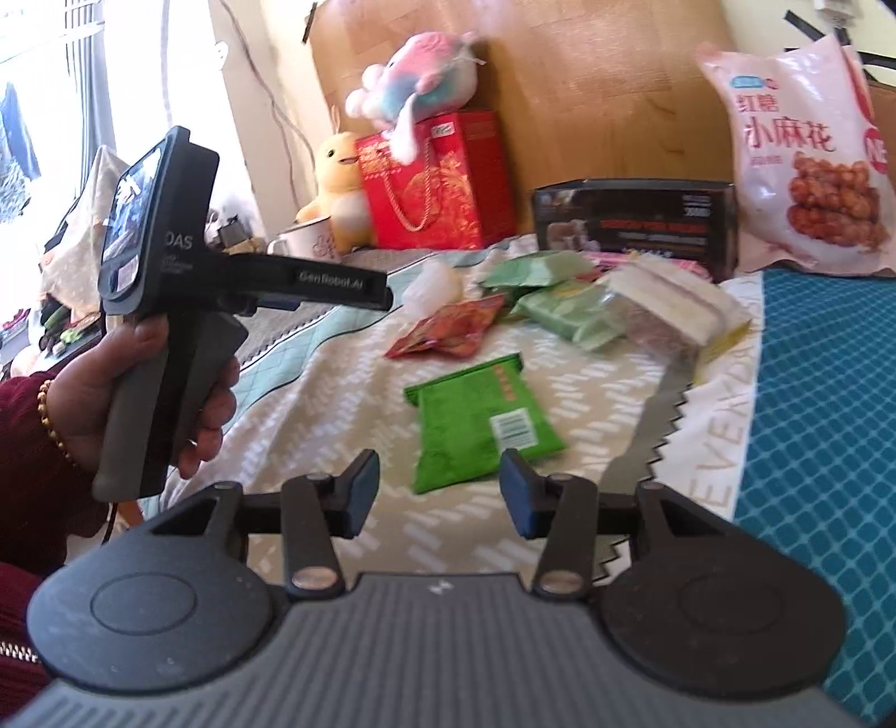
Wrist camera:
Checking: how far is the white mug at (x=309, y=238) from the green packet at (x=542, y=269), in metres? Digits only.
0.416
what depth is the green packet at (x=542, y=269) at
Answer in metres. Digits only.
0.299
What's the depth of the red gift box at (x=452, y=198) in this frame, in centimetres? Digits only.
55.2
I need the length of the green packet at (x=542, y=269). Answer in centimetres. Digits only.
9.1
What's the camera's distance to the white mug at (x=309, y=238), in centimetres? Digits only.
59.3
